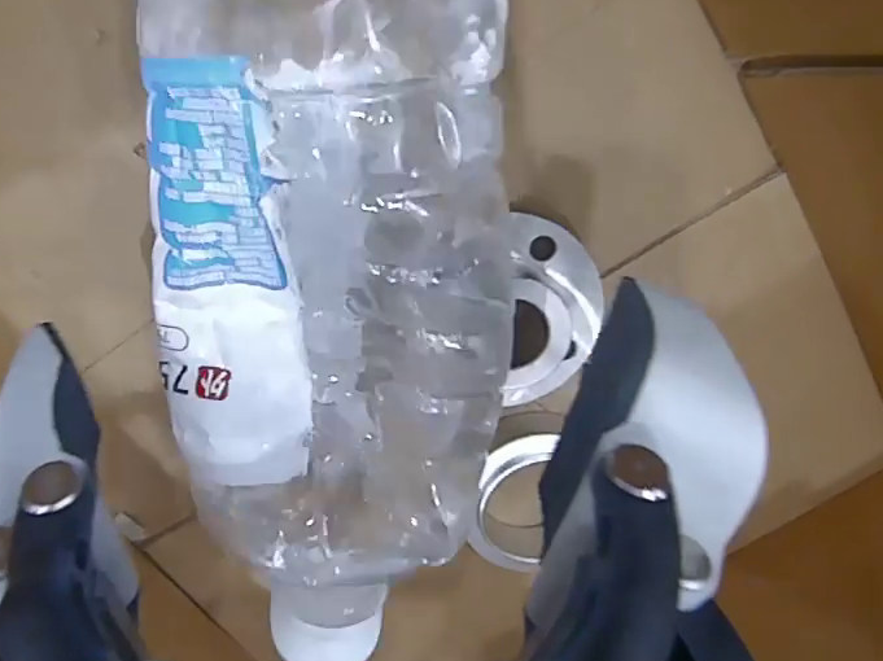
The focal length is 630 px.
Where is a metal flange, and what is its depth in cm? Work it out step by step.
Location: (550, 306)
Opposite edges: (553, 392), (558, 223)
Size in pixels = sqrt((558 - 553)^2 + (392 - 223)^2) = 169 px
True size: about 4.8 cm
Distance from the camera = focal length * true size / size in pixels = 630 * 4.8 / 169 = 17.9 cm
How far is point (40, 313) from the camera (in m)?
0.180
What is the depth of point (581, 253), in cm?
16.8
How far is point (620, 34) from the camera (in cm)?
15.6
